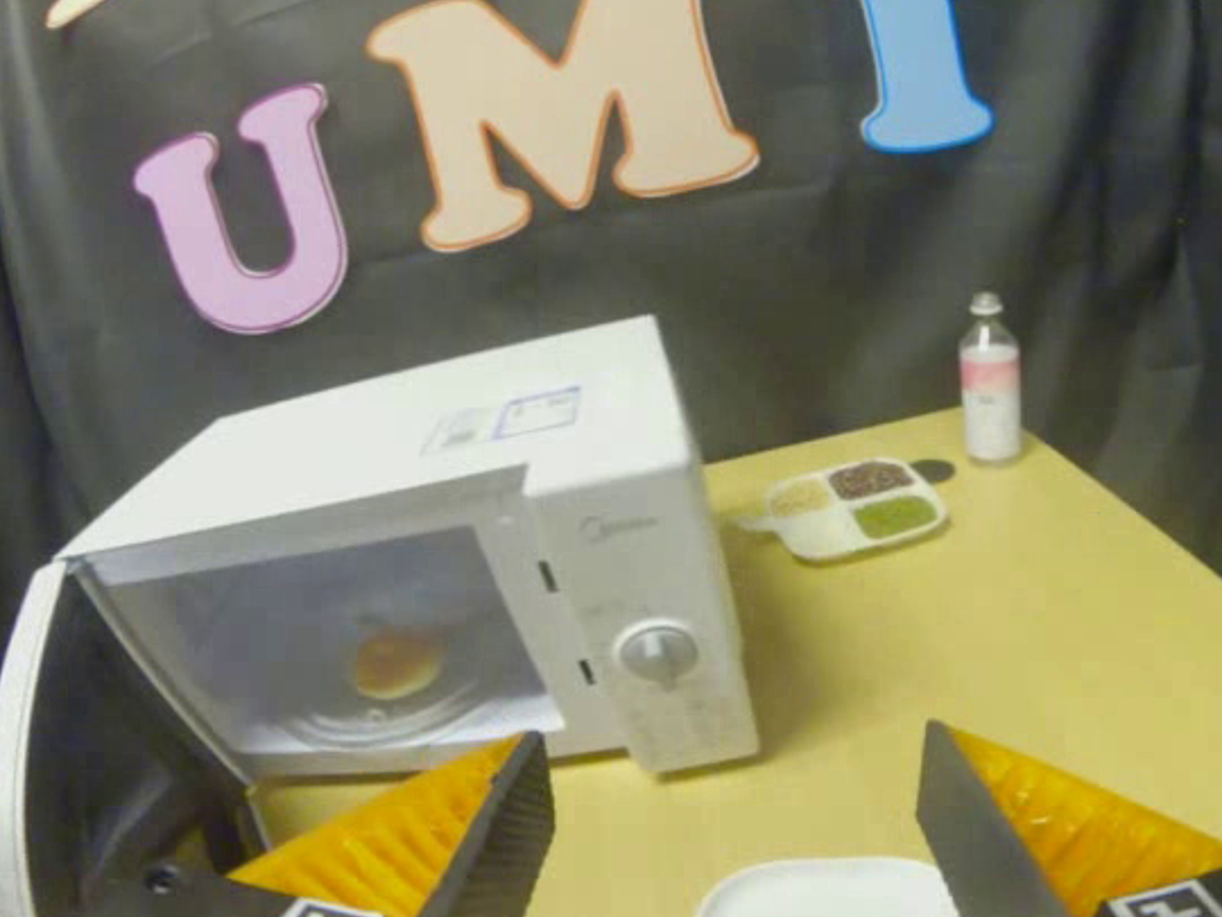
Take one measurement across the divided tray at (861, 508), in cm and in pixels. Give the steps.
Real size ≈ 16.9 cm
Edges: (766, 531), (935, 489)
Size in pixels = √((935 - 766)² + (531 - 489)²) = 174 px
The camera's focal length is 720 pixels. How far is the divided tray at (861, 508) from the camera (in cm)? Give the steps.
Distance = focal length × real size / size in pixels = 720 × 16.9 / 174 = 69.9 cm
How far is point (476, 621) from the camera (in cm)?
53.6
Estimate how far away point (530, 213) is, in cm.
68.8
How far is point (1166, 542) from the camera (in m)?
0.516
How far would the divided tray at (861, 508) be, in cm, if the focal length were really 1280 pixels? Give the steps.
Distance = focal length × real size / size in pixels = 1280 × 16.9 / 174 = 124.3 cm
